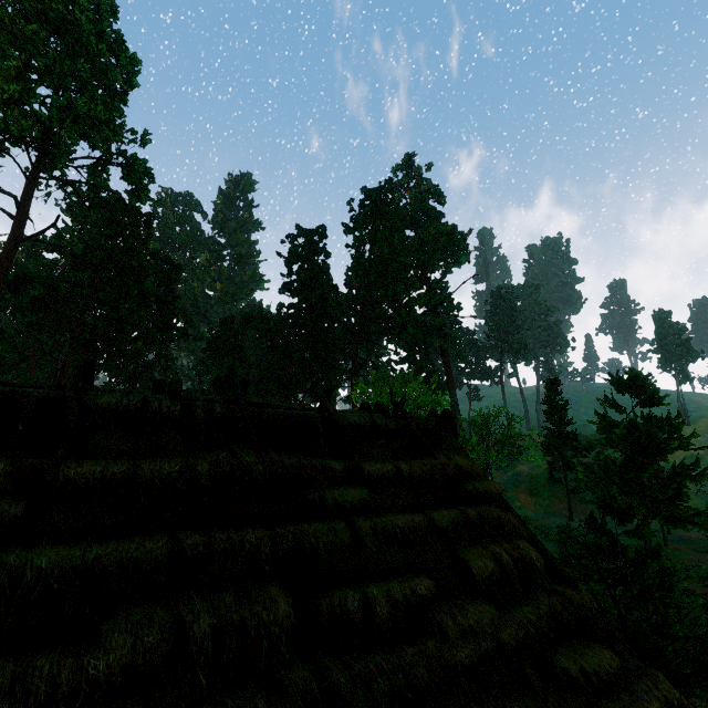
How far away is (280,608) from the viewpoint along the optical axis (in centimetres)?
354

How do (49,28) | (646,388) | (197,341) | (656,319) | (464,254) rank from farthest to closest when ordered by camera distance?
(656,319), (197,341), (464,254), (49,28), (646,388)

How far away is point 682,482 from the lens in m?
23.4

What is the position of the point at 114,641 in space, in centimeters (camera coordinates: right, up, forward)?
(-194, -232, 286)

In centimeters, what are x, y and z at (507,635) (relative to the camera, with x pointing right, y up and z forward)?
(189, -348, 437)

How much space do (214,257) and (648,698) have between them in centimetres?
7806

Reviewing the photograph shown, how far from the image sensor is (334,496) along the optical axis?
508 cm

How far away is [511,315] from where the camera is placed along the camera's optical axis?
73188 mm

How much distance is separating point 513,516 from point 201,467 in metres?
5.56

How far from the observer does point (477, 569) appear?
5000mm

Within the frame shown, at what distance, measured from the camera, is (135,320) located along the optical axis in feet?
114

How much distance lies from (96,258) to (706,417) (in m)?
107

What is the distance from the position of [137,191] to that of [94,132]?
237 inches

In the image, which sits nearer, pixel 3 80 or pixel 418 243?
pixel 3 80

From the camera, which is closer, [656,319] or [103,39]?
[103,39]

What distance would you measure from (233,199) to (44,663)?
8844 cm

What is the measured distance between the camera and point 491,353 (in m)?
77.4

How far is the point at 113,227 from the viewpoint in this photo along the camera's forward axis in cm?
3381

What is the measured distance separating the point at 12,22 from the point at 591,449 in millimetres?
66804

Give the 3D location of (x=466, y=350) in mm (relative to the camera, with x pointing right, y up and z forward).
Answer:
(22877, 789, 72125)

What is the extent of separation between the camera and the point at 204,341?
67188 mm

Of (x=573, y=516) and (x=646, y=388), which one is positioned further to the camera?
(x=573, y=516)

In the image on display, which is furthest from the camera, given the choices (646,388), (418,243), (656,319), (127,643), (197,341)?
(656,319)
